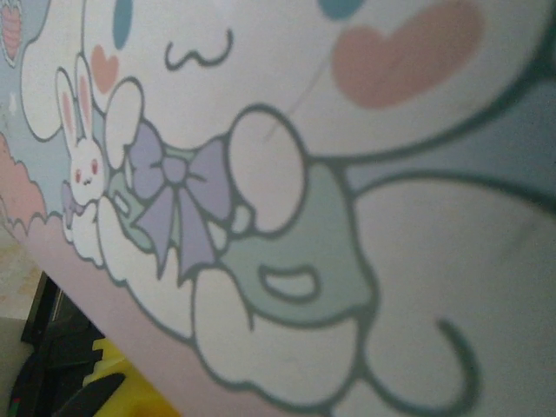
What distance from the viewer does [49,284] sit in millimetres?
144

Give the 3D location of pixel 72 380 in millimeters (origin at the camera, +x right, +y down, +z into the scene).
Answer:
(-70, 58, 112)

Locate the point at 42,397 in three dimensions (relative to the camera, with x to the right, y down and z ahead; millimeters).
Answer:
(-79, 63, 111)

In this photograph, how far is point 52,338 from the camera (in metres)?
0.123

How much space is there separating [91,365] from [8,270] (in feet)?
1.815

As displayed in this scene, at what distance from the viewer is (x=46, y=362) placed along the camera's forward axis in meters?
0.117

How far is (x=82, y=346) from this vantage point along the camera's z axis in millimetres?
116

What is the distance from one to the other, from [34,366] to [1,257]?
52.7 cm

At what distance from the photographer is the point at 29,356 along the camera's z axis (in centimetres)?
12.8

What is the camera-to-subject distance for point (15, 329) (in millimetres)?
130

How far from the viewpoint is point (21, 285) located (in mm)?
540

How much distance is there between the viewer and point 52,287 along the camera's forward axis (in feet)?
0.471

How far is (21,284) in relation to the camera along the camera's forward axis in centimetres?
53.9

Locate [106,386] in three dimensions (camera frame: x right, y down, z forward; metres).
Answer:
(-0.031, 0.032, 0.060)
